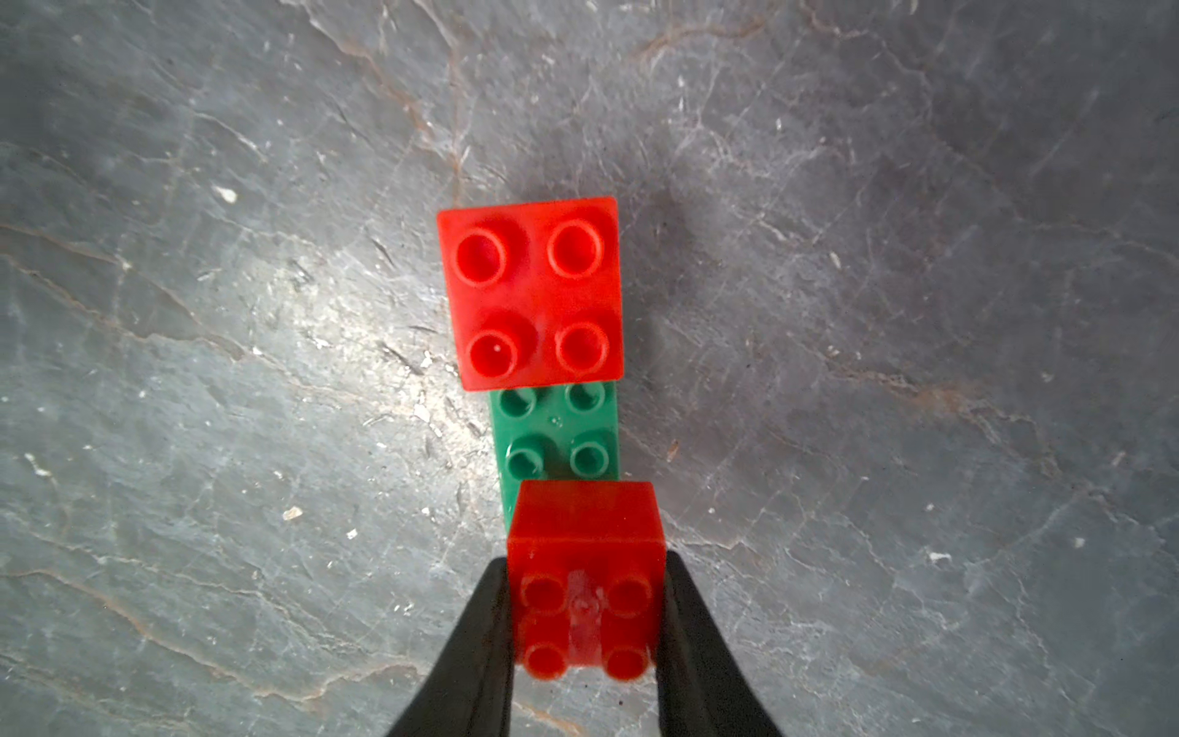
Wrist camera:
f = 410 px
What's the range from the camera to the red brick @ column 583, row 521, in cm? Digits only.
8.7
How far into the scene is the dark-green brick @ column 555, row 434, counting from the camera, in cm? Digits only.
10.0
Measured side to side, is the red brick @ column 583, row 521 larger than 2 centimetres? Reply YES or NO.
YES
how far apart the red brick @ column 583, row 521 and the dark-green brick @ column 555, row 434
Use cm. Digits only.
2.1
